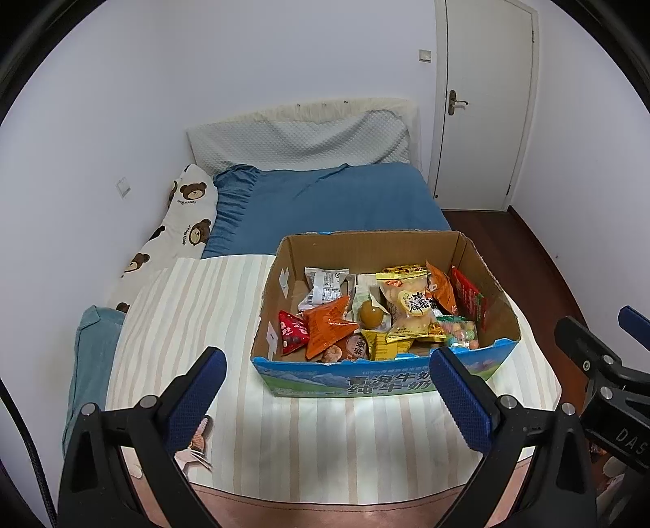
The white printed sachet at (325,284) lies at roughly 17 inches from the camera.
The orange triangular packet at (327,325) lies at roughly 14 inches from the camera.
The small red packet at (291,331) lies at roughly 14 inches from the camera.
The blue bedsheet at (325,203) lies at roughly 47 inches from the camera.
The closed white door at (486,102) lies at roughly 44 inches from the camera.
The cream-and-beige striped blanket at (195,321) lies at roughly 17 inches from the camera.
